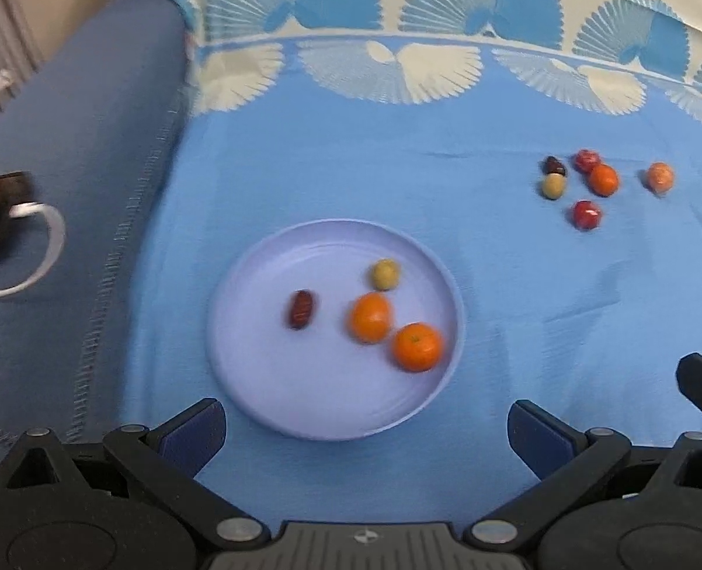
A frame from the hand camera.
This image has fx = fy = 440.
Which one is farther, camera-wise: the spot at pixel (261, 556) or the spot at pixel (84, 311)? Reply in plain English.
=> When the spot at pixel (261, 556) and the spot at pixel (84, 311) are compared by camera distance, the farther is the spot at pixel (84, 311).
what is distance of the spot at pixel (614, 3) to the camera
Reply in plain English.
=> Relative to the camera, the spot at pixel (614, 3) sits at a depth of 52.3 centimeters.
Determine whether the spot at pixel (695, 280) is located at a distance greater than 20 centimeters from the camera.
=> yes
